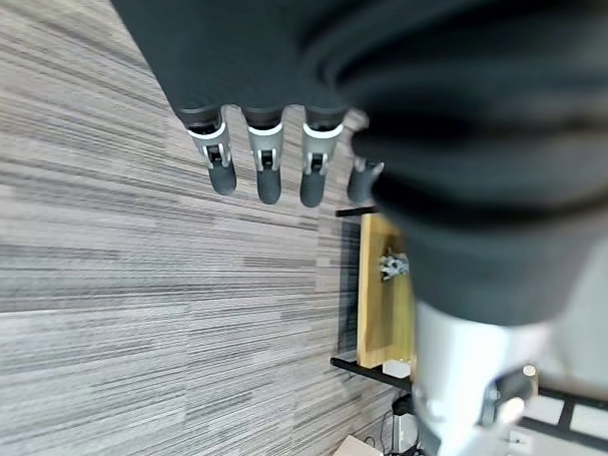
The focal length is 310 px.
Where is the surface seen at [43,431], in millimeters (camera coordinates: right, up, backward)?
(-422, -330, -490)

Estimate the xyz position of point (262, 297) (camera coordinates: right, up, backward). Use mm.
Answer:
(-109, -183, -816)

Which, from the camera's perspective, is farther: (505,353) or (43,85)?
(43,85)

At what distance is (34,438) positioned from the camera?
48.1cm

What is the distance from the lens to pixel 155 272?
2.064 feet

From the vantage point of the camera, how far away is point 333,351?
101.2 centimetres

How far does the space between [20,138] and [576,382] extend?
50.61 inches

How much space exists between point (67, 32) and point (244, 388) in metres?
0.79

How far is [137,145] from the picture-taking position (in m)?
0.61

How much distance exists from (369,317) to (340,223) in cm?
32.1

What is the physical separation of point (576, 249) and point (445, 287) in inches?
1.06

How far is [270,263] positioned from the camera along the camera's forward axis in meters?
0.84

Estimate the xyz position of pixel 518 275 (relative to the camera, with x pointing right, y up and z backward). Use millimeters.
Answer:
(46, -10, -65)

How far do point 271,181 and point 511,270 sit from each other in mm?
123

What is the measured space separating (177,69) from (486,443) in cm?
18.4

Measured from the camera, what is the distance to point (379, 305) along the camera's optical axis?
103.8cm

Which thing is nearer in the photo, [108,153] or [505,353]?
[505,353]

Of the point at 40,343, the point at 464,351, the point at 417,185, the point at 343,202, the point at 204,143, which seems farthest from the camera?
the point at 343,202

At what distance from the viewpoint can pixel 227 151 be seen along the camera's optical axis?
0.15 m

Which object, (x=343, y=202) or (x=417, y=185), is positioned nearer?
(x=417, y=185)

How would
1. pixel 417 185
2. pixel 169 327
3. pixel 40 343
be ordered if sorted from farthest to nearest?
pixel 169 327 > pixel 40 343 > pixel 417 185

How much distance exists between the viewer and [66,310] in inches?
20.64

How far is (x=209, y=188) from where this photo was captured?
2.348ft
